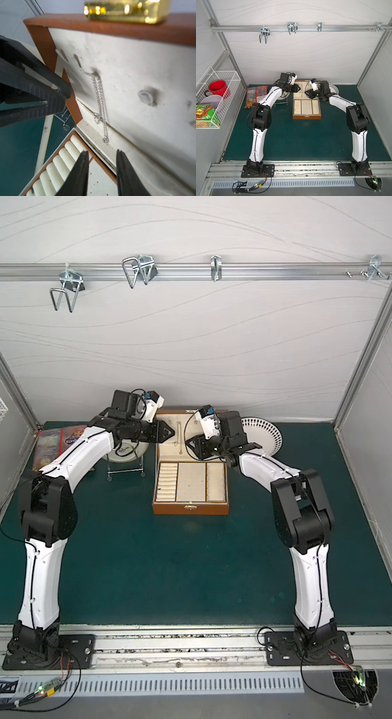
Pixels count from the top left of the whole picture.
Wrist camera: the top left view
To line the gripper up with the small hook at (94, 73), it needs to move 0.5 cm left.
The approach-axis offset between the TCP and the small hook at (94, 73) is 3.6 cm.
